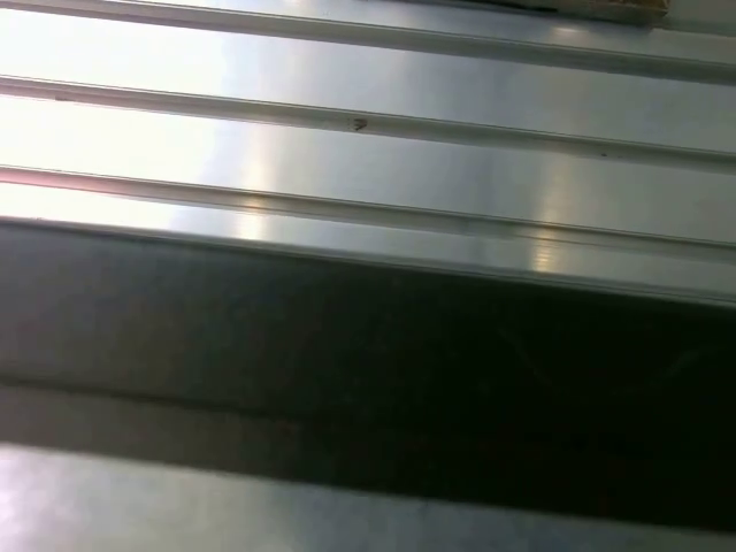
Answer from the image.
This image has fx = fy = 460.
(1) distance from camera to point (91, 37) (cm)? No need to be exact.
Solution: 20 cm
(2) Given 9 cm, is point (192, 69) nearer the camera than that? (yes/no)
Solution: No
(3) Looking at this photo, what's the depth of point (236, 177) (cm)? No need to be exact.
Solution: 20 cm
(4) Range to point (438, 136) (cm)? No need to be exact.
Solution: 20 cm
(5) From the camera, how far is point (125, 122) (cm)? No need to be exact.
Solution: 20 cm
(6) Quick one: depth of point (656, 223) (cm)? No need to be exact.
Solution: 20 cm
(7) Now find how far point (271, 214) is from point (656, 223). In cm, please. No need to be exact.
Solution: 17 cm
